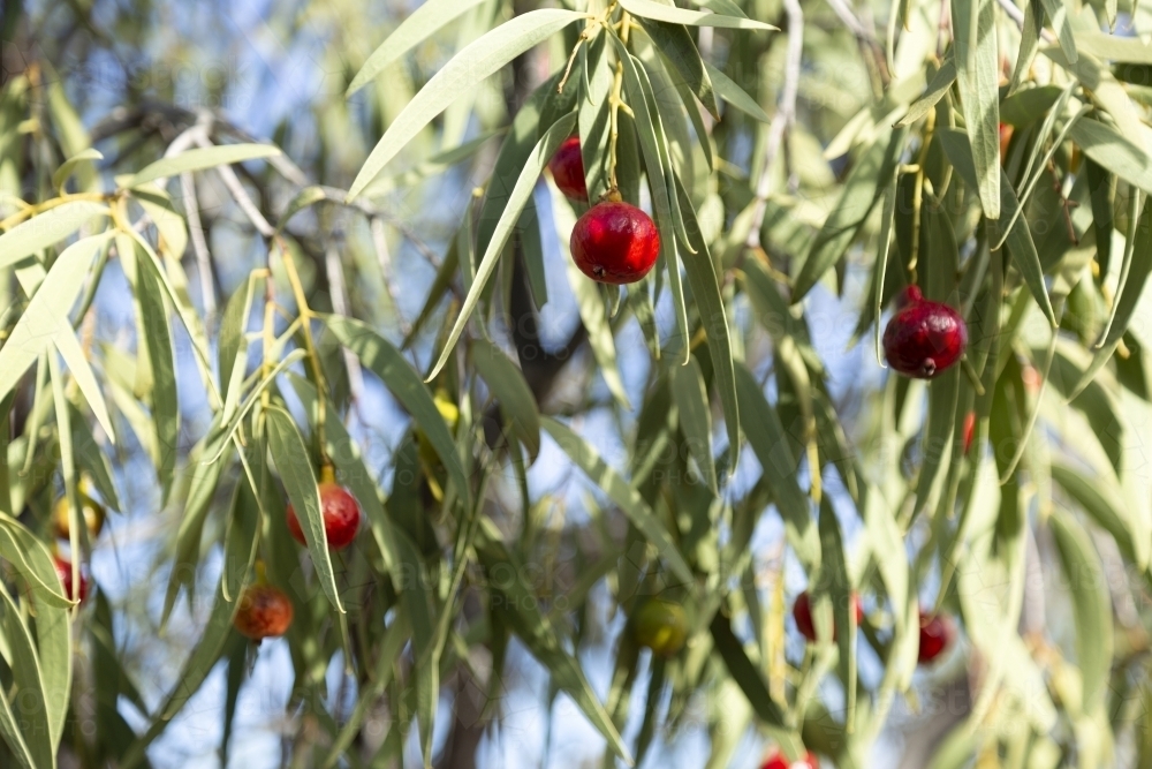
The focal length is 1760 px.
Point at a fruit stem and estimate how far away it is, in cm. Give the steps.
Location: (309, 348)
Edge pixels: (281, 238), (330, 464)
Span in the image = √((330 − 281)² + (464 − 238)²) = 231 px
True span ≈ 6.6 cm
Distance = focal length × true span / span in the image = 1760 × 6.6 / 231 = 50.3 cm
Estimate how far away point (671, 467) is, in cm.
59.5
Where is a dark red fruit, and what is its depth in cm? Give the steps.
Location: (615, 242)
Edge pixels: (571, 240), (659, 246)
Span in the image = √((659 − 571)² + (246 − 240)²) = 88 px
True span ≈ 2.1 cm
Distance = focal length × true span / span in the image = 1760 × 2.1 / 88 = 42.0 cm
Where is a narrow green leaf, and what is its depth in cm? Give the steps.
Location: (713, 322)
Edge pixels: (679, 179), (739, 460)
Span in the image = √((739 − 679)² + (460 − 179)²) = 287 px
True span ≈ 7.0 cm
Distance = focal length × true span / span in the image = 1760 × 7.0 / 287 = 42.9 cm
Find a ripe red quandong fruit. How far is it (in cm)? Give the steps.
Location: (924, 337)
Edge pixels: (919, 289), (922, 378)
Span in the image = √((922 − 919)² + (378 − 289)²) = 89 px
True span ≈ 2.3 cm
Distance = focal length × true span / span in the image = 1760 × 2.3 / 89 = 45.5 cm
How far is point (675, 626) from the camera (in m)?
0.587
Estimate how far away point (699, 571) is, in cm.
59.6
